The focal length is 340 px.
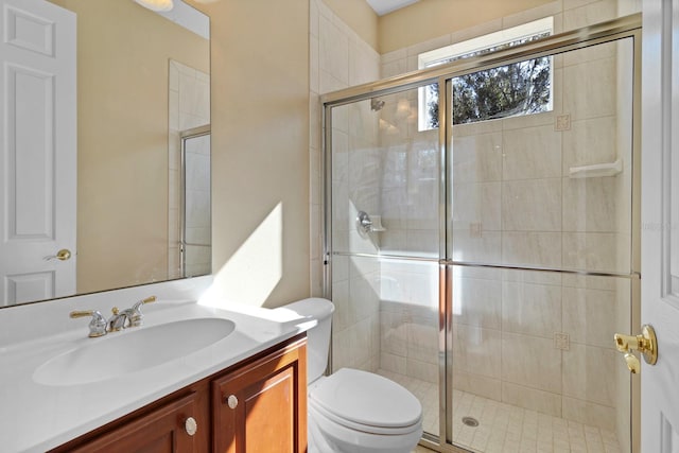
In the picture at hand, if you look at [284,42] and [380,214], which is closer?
[284,42]

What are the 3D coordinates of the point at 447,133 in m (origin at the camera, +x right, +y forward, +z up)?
(0.59, 1.82, 0.51)

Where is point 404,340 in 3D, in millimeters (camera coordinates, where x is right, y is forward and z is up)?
(432, 2217, -751)

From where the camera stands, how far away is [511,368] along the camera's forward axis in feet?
6.70

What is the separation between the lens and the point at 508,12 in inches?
85.8

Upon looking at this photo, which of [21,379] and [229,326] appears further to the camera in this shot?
[229,326]

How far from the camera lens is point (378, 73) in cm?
266

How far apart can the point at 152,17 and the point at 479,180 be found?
5.88ft

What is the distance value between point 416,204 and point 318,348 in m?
1.03

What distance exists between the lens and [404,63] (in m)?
2.58

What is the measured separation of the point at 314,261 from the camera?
2.01 m

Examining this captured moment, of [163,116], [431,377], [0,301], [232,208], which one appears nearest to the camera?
[0,301]

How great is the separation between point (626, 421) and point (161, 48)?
2.49 metres

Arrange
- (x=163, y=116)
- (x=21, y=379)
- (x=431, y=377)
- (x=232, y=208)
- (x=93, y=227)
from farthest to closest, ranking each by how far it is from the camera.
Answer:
(x=431, y=377) > (x=232, y=208) > (x=163, y=116) > (x=93, y=227) > (x=21, y=379)

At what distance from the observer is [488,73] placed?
5.67ft

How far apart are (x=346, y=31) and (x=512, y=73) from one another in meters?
1.11

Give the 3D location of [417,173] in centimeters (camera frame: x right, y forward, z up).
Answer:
(48, 207, 33)

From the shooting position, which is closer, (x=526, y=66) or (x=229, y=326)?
(x=229, y=326)

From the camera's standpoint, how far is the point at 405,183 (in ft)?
6.99

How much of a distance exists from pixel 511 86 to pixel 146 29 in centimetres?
178

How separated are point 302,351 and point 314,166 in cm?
115

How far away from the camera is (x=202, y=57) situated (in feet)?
4.83

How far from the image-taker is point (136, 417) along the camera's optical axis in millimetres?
697
